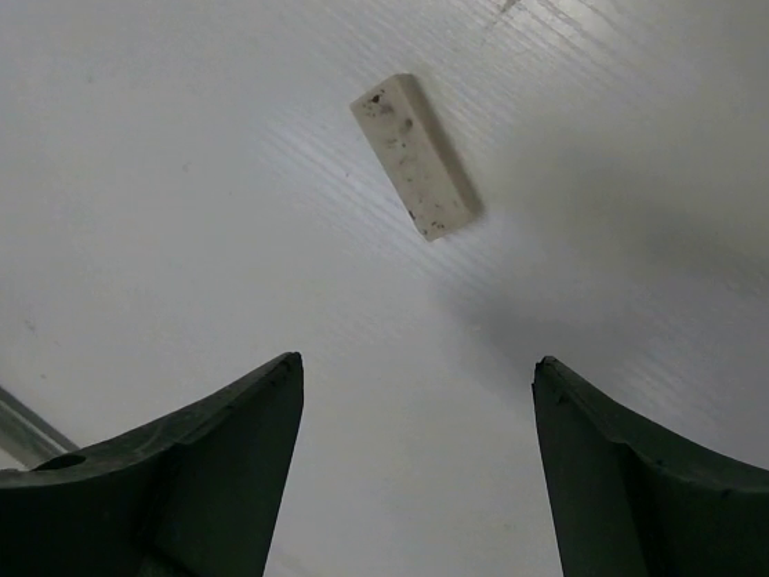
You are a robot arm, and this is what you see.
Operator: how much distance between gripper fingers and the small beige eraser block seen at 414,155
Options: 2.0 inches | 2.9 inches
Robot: 2.9 inches
